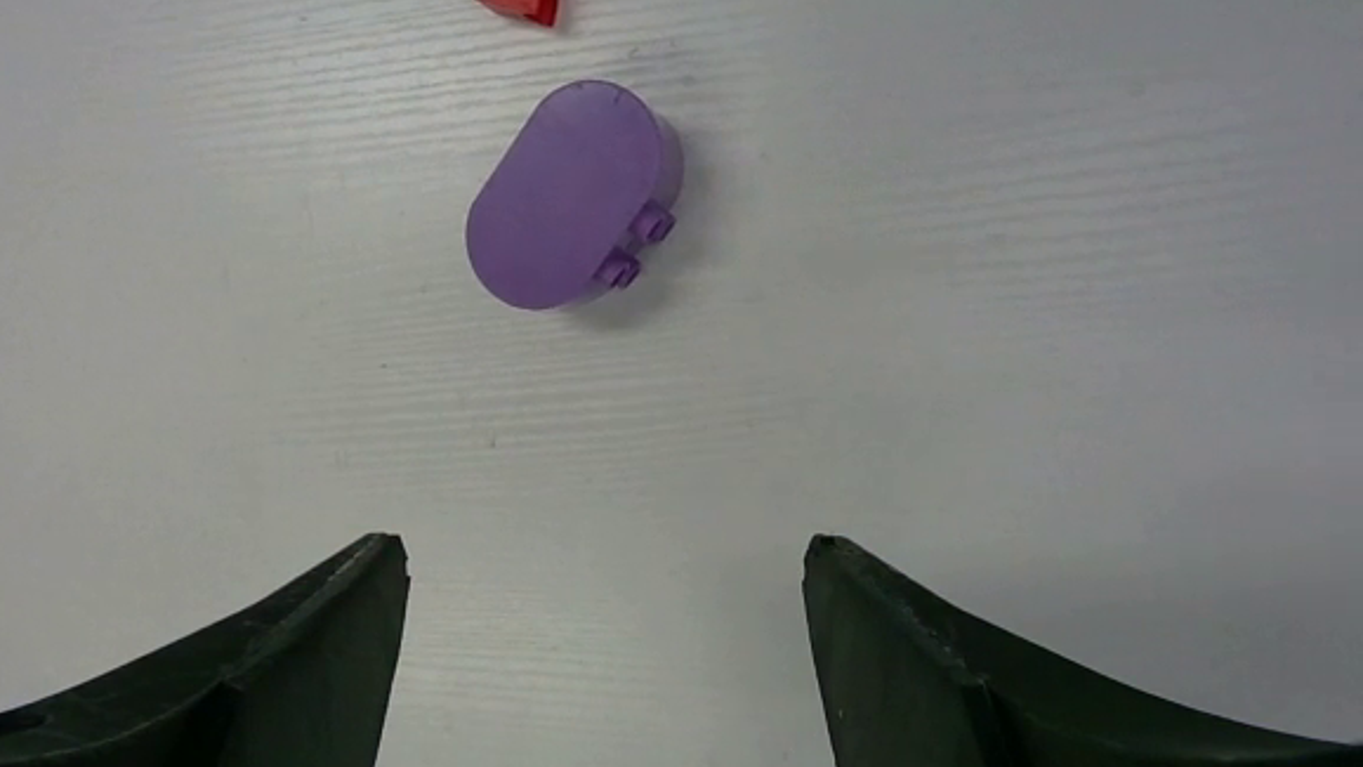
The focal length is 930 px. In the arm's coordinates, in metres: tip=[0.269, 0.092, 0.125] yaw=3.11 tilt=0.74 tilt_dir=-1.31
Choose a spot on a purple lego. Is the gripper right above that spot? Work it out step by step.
Purple lego: pixel (585, 187)
Where the gripper would land: (715, 431)
Error right in the picture ≈ -0.030 m
Error up in the picture ≈ 0.067 m
Picture right, in the arm's axes = (cos(yaw), sin(yaw)) = (cos(3.11), sin(3.11)) = (-1.000, 0.032)
Picture up, in the arm's axes = (-sin(yaw), cos(yaw)) = (-0.032, -1.000)
Move = error right * picture right + error up * picture up = -0.030 * (-1.000, 0.032) + 0.067 * (-0.032, -1.000) = (0.028, -0.068) m
New position = tip + move = (0.269, 0.092) + (0.028, -0.068) = (0.297, 0.024) m
Length of the move = sqrt(0.028^2 + (-0.068)^2) = 0.074 m
Lined up (within 0.02 m)? 0.074 >= 0.02, so no
